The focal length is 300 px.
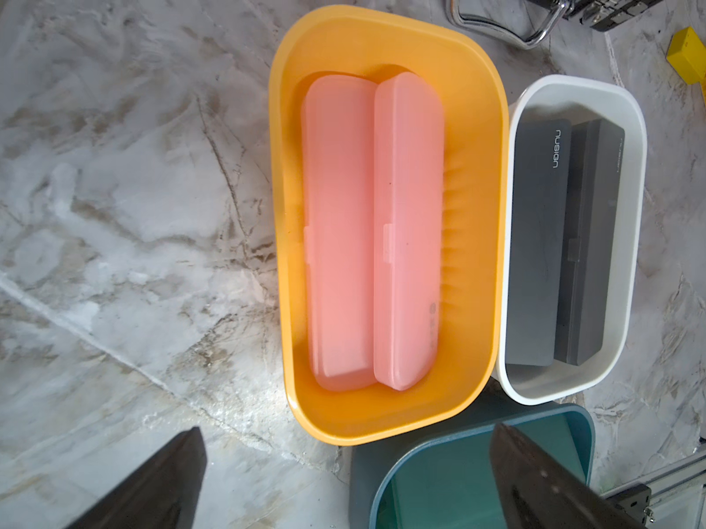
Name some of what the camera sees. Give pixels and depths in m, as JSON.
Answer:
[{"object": "black pencil case", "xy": [538, 238], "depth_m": 0.257}, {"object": "white tub", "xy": [635, 137], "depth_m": 0.273}, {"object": "pink case", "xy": [405, 229], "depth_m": 0.222}, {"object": "yellow tub", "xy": [474, 91], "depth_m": 0.219}]

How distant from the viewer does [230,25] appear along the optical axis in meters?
0.202

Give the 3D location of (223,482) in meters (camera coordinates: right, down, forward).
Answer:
(-0.102, 0.161, 0.227)

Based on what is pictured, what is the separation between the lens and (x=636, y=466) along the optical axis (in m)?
0.454

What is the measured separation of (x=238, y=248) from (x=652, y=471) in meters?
0.700

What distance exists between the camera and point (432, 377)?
0.836ft

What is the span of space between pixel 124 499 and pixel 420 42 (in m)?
0.239

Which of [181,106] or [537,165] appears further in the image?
[537,165]

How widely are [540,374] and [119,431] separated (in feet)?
1.158

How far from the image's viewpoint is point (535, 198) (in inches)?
10.00

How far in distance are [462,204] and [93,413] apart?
1.001ft

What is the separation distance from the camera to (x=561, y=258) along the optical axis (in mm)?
260

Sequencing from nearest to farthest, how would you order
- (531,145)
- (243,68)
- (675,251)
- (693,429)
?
(243,68)
(531,145)
(675,251)
(693,429)

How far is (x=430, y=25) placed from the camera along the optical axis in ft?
0.607

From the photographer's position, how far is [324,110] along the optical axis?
206 mm

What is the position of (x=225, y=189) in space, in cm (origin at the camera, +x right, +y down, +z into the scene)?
(-9.0, -4.9, 21.0)

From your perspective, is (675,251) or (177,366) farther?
(675,251)

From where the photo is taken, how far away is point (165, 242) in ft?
0.652
